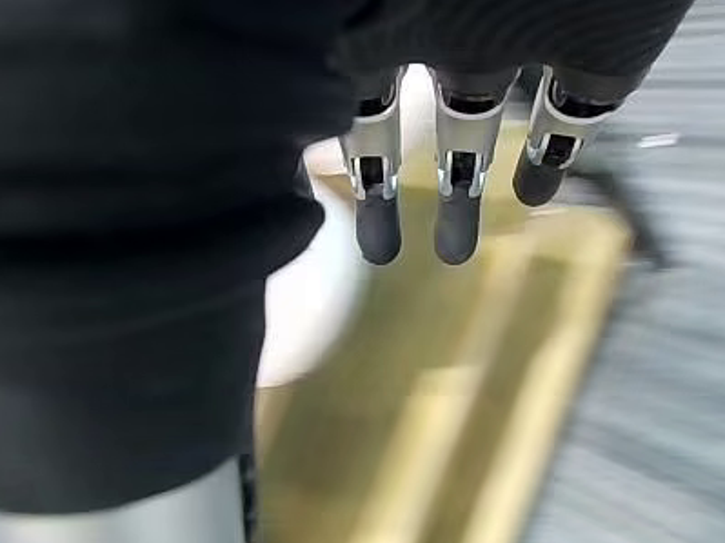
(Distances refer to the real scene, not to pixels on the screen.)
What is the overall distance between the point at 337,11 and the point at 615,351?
22.48 inches

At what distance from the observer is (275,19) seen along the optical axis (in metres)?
0.046

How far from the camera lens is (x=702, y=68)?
0.558 metres

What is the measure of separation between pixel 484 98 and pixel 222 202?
0.283 feet

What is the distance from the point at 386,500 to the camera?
0.373m

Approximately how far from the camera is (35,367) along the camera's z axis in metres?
0.047

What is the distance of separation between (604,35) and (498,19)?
0.054ft

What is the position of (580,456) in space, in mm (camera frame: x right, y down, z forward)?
(222, 190, 543)

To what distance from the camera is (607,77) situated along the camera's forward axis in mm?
87

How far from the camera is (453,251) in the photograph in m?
0.178

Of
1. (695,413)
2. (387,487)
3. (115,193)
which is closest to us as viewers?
(115,193)

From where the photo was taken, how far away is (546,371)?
0.506 m

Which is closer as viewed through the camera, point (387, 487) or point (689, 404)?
point (387, 487)

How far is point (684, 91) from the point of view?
1.856 feet

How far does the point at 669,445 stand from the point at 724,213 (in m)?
0.234

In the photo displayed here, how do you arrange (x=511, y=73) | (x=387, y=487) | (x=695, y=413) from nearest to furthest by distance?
(x=511, y=73) → (x=387, y=487) → (x=695, y=413)

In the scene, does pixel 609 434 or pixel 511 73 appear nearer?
pixel 511 73

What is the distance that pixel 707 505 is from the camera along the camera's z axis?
18.30 inches

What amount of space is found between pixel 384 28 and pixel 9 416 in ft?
0.170

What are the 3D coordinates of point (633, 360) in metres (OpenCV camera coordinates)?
(0.274, 0.090, 0.533)

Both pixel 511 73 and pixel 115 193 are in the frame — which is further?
pixel 511 73

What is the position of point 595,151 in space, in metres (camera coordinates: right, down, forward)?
(0.270, -0.140, 0.615)
